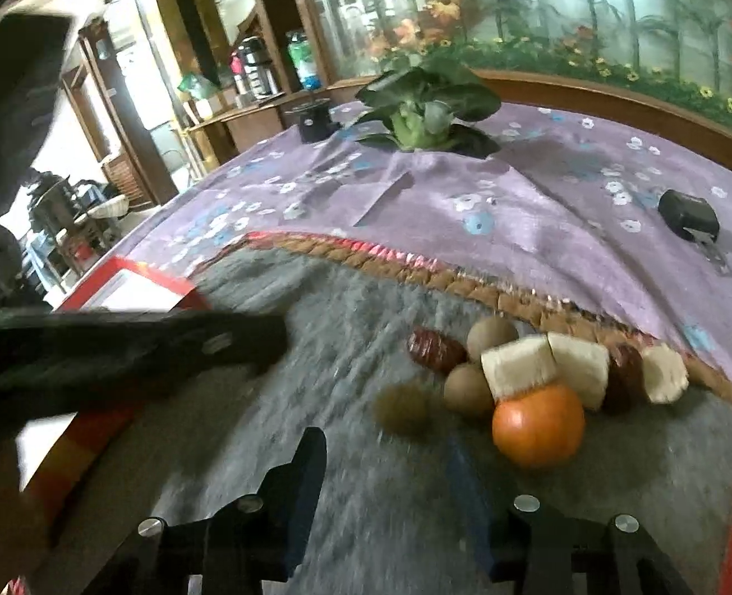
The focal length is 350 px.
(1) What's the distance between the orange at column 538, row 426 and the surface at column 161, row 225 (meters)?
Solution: 0.502 metres
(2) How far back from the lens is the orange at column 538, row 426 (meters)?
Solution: 0.097 metres
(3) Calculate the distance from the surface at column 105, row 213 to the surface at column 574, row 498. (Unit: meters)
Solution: 3.462 metres
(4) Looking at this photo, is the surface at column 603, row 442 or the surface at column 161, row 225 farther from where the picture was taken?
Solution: the surface at column 161, row 225
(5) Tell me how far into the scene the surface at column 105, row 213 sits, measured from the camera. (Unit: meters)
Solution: 2.409 metres
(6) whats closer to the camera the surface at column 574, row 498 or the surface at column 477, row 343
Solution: the surface at column 574, row 498
